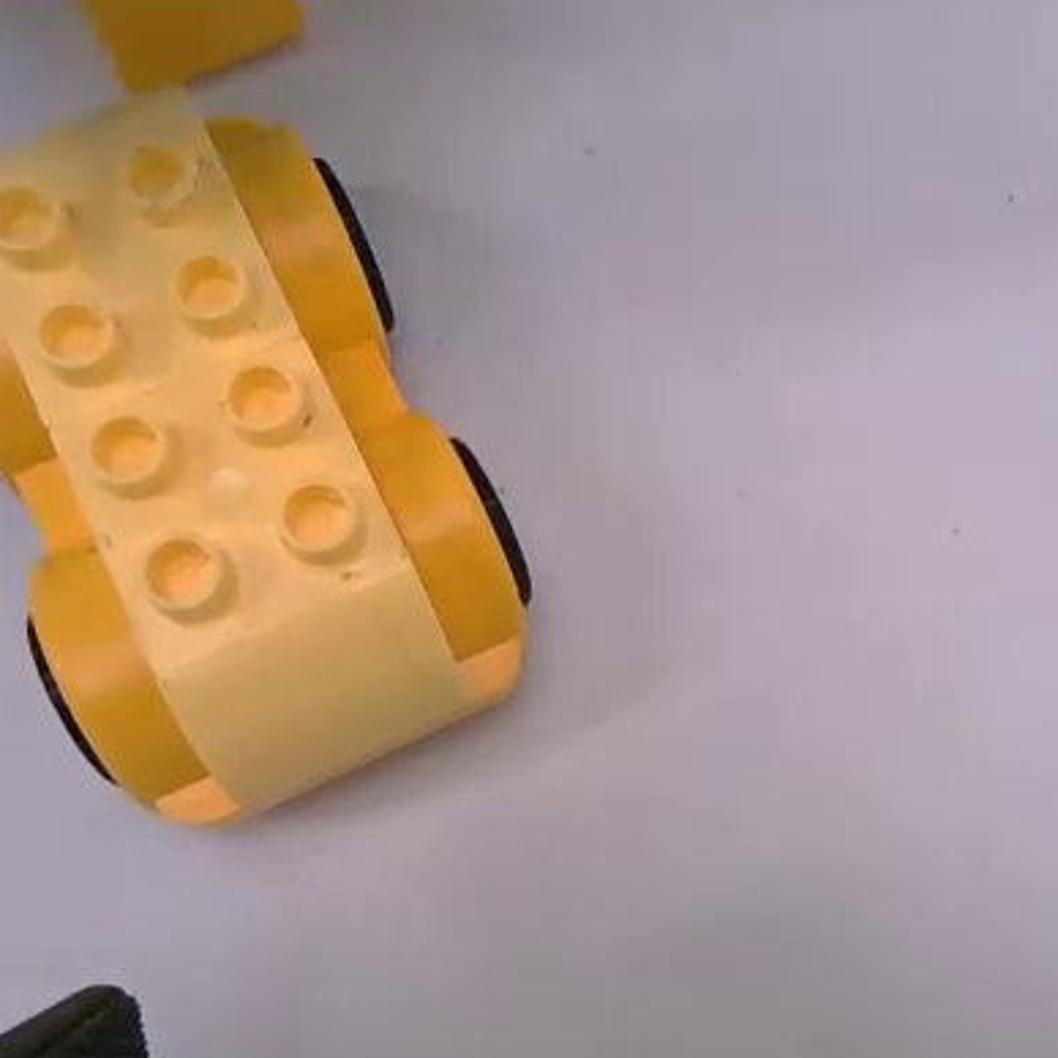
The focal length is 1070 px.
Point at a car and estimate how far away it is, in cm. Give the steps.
Pixel: (224, 459)
Opposite edges: (59, 129), (351, 766)
Apparent size = √((351 − 59)² + (766 − 129)²) = 701 px
Real size ≈ 8.7 cm
Distance from the camera = focal length × real size ÷ apparent size = 1070 × 8.7 ÷ 701 = 13.3 cm
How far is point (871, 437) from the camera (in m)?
0.181
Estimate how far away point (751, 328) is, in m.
0.183
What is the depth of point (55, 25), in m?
0.177
